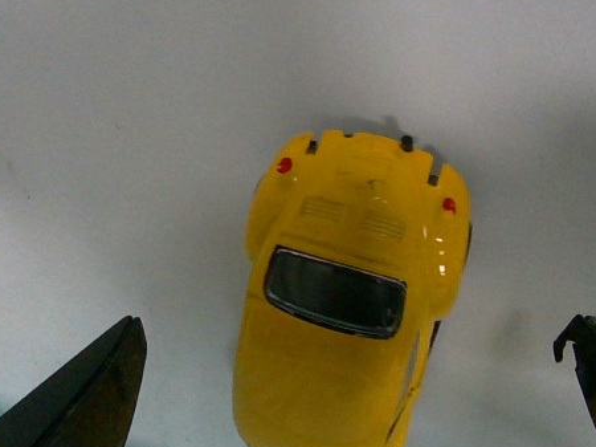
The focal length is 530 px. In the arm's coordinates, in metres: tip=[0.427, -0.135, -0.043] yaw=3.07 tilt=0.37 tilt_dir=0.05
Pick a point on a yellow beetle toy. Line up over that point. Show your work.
Yellow beetle toy: at (345, 336)
Going straight down, the gripper lands at: (347, 320)
Offset right in the picture: about 0.002 m
Offset up in the picture: about 0.002 m
Picture right, in the arm's axes = (cos(yaw), sin(yaw)) = (cos(3.07), sin(3.07)) = (-0.997, 0.072)
Picture up, in the arm's axes = (-sin(yaw), cos(yaw)) = (-0.072, -0.997)
Move = offset right * picture right + offset up * picture up = 0.002 * (-0.997, 0.072) + 0.002 * (-0.072, -0.997) = (-0.002, -0.002) m
Target = tip + move = (0.427, -0.135) + (-0.002, -0.002) = (0.425, -0.137) m
Length of the move = sqrt((-0.002)^2 + (-0.002)^2) = 0.003 m
Lined up before the move (within 0.02 m)? 0.003 < 0.02, so yes
